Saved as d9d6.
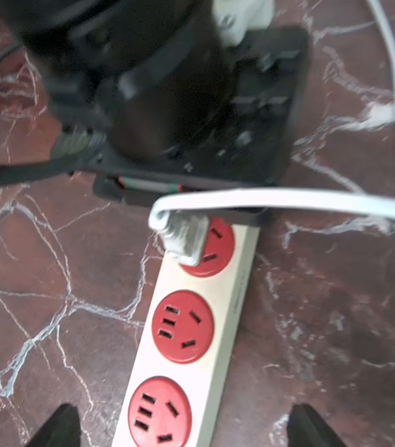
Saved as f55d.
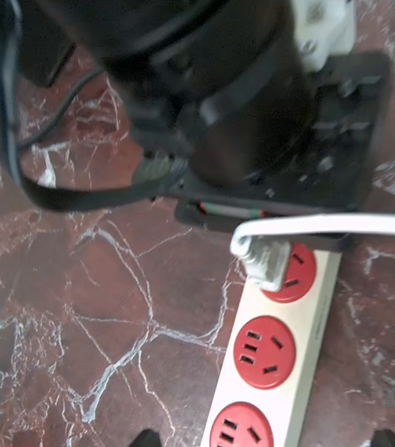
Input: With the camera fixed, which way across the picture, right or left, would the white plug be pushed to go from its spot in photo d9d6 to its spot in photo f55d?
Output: right
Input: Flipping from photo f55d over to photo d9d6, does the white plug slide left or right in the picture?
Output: left
